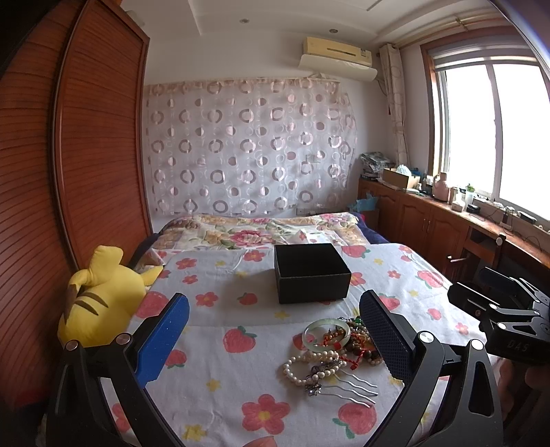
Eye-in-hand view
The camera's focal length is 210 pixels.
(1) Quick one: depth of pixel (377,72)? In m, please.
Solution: 1.6
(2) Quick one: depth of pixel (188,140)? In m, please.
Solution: 1.9
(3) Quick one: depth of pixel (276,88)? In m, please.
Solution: 1.8
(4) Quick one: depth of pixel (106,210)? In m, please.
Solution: 0.8
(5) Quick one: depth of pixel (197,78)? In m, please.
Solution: 1.6
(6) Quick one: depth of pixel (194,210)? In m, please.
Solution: 2.2
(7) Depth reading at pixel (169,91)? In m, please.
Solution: 1.6
